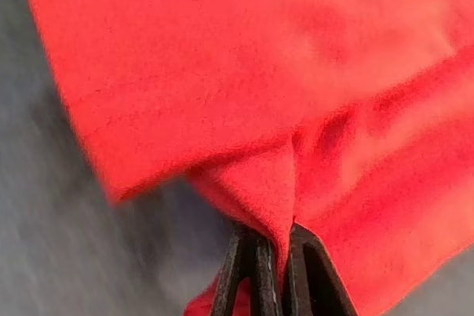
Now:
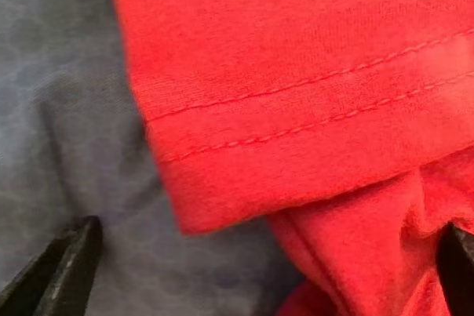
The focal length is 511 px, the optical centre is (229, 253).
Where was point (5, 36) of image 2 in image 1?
out of view
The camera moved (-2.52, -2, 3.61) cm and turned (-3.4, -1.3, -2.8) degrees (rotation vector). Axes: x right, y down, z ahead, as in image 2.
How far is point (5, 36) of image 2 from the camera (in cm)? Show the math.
Same point in image 1: out of view, so can't triangulate
Depth by eye ≈ 9.4 cm
